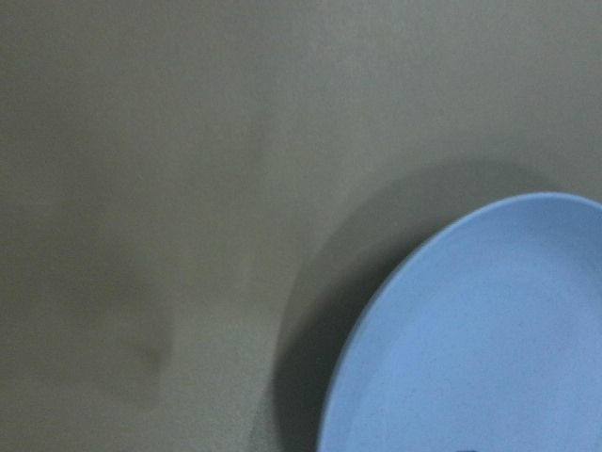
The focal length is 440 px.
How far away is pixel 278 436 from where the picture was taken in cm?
19.0

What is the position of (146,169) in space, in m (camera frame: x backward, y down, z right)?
(-0.163, -0.022, -0.058)

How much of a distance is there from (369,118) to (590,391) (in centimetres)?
20.6

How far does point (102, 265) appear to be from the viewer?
16.0cm

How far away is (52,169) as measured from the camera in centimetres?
15.2

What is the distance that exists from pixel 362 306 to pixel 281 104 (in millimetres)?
96

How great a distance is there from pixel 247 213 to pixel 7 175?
0.277ft

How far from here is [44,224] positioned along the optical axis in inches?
6.01

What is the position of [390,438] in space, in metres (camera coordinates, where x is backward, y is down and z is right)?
(-0.206, 0.099, 0.042)

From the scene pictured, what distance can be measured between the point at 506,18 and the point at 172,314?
20.8 centimetres

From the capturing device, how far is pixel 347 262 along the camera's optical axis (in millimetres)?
195

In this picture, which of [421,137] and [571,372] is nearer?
[421,137]

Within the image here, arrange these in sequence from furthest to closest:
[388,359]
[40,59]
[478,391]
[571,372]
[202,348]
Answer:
[571,372]
[478,391]
[388,359]
[202,348]
[40,59]

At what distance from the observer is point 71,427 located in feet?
0.527

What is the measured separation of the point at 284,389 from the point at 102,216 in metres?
0.103

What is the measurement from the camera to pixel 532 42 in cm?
22.2

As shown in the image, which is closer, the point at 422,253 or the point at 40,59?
the point at 40,59

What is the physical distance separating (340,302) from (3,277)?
0.423 feet

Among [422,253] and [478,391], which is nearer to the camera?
[422,253]

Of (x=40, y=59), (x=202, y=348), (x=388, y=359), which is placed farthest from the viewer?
(x=388, y=359)

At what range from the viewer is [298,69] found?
180 mm

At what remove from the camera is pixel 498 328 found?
0.735ft

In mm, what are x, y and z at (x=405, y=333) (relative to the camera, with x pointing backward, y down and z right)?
(-204, 49, 49)
